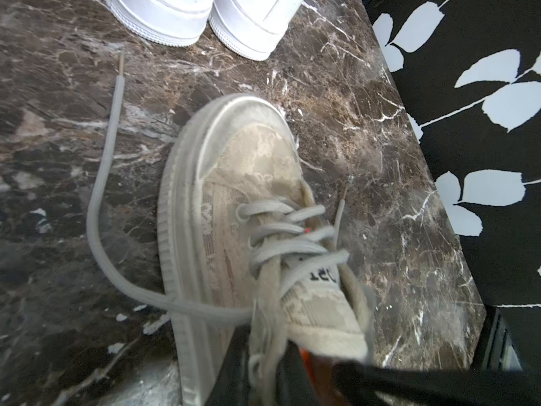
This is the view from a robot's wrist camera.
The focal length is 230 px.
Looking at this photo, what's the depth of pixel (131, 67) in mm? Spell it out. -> One hundred fifty-four millimetres.
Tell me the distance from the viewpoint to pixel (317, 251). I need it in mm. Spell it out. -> One hundred four millimetres.
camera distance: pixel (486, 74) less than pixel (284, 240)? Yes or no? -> No.
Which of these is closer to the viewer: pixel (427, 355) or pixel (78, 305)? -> Pixel (78, 305).
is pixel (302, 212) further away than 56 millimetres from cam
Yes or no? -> Yes.
